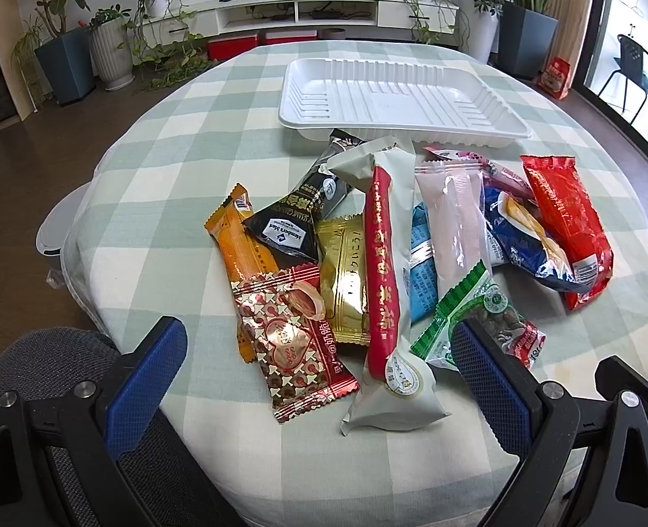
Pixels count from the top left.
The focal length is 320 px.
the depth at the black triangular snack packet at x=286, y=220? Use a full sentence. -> The image puts the black triangular snack packet at x=286, y=220 at a depth of 228 millimeters.
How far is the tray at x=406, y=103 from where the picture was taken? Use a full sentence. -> Looking through the camera, the tray at x=406, y=103 is about 399 millimeters away.
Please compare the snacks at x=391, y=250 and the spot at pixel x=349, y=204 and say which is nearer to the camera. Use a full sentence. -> Weighing the snacks at x=391, y=250 against the spot at pixel x=349, y=204 for camera distance, the nearer is the snacks at x=391, y=250.
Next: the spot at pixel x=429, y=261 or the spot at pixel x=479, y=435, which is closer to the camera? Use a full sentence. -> Comparing the spot at pixel x=429, y=261 and the spot at pixel x=479, y=435, the smaller distance from the camera belongs to the spot at pixel x=479, y=435.
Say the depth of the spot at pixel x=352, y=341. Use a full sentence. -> Measured from the camera, the spot at pixel x=352, y=341 is 180 millimeters away.
